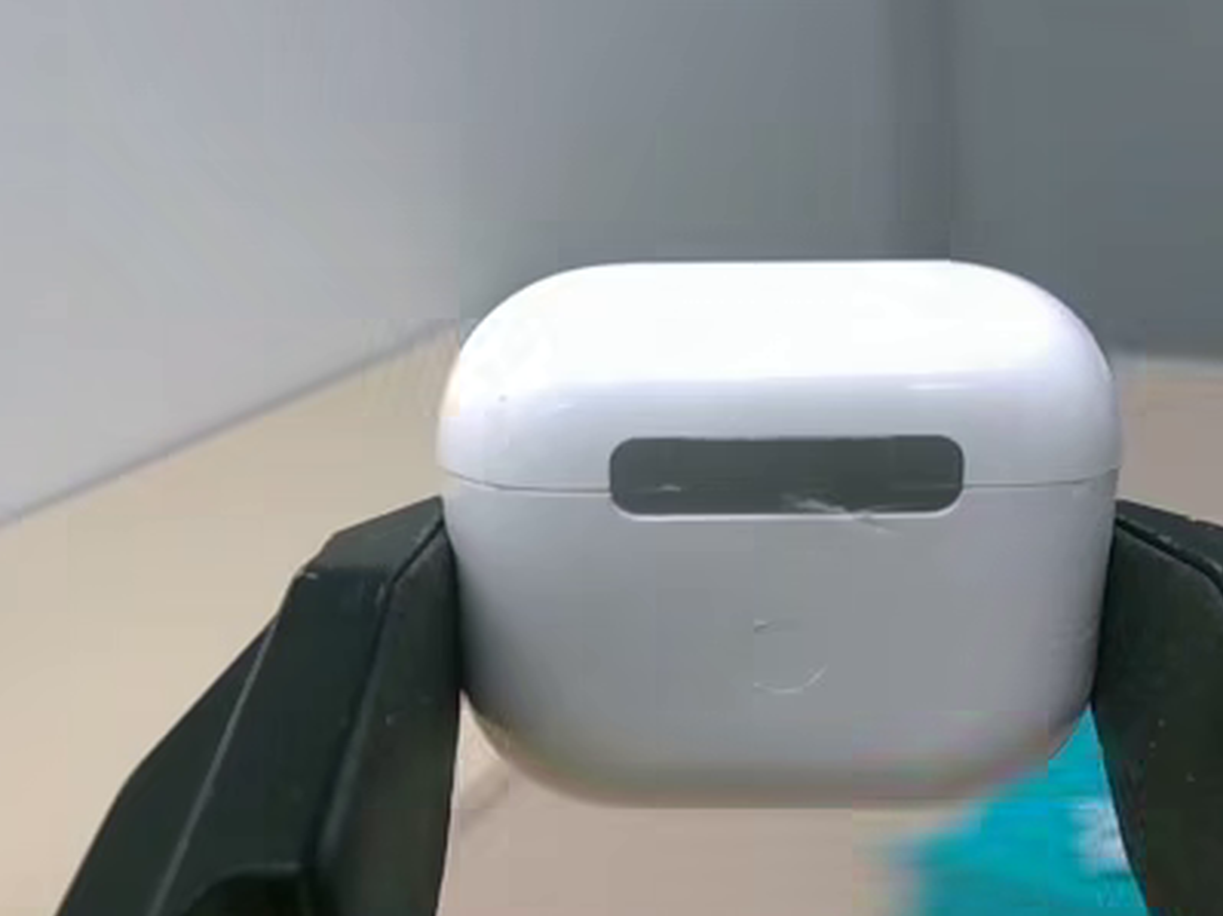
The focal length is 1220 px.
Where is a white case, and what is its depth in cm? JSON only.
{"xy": [780, 522], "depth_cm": 8.3}
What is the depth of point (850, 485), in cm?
8.2
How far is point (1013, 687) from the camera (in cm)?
8.7
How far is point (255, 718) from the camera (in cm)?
6.7
